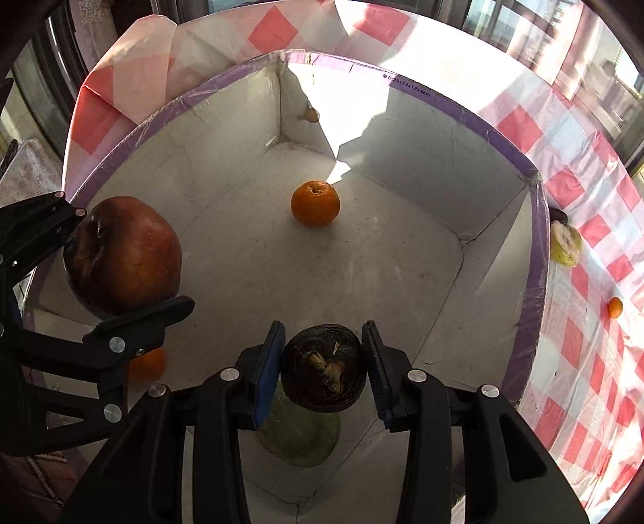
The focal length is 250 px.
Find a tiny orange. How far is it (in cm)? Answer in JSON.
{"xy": [314, 200], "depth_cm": 19.9}
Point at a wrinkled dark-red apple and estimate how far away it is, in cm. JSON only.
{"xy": [121, 257], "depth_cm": 7.7}
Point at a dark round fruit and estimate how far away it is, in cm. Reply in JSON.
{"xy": [323, 361], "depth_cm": 9.6}
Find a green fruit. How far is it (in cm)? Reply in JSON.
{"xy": [302, 437], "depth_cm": 12.6}
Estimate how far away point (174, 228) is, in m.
0.205
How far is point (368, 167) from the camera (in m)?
0.236
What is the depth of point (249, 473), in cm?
14.1
